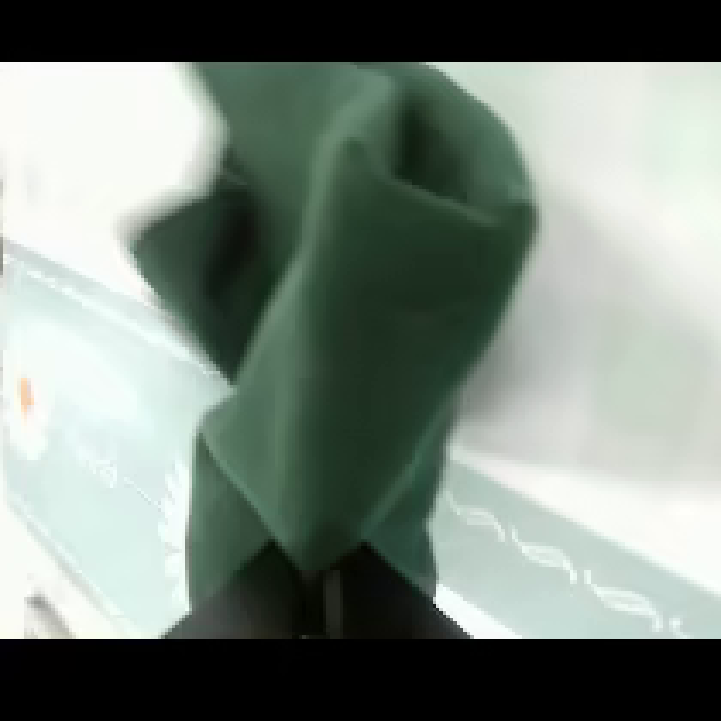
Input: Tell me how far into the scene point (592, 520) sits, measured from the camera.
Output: 299 mm.
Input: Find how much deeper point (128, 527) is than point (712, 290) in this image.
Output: 334 mm.
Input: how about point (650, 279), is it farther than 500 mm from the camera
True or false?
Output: False.
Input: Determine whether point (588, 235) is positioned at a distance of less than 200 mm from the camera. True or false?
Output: False.
